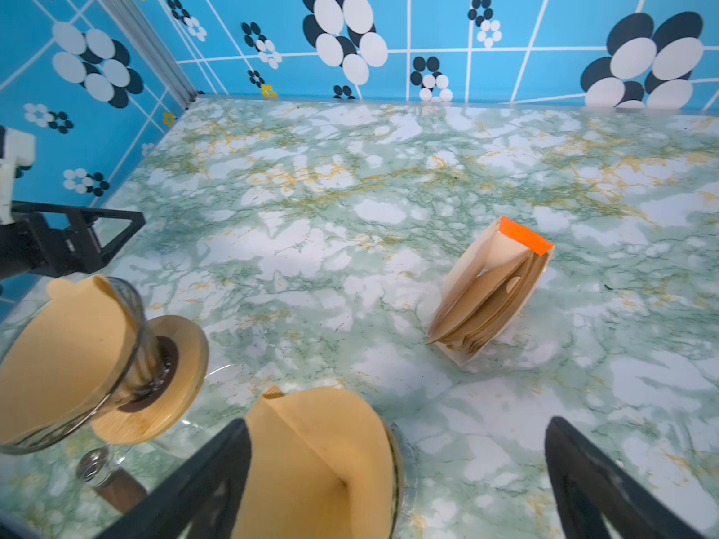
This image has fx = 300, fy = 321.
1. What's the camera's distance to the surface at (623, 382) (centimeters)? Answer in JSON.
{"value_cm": 27.5}
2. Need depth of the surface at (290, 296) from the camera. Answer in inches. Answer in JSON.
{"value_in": 17.1}
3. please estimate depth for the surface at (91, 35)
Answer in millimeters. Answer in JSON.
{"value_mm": 657}
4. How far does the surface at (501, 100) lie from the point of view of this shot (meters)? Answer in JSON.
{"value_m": 0.529}
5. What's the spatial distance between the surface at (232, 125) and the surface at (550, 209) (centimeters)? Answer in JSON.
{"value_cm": 64.5}
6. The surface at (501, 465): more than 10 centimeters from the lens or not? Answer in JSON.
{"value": true}
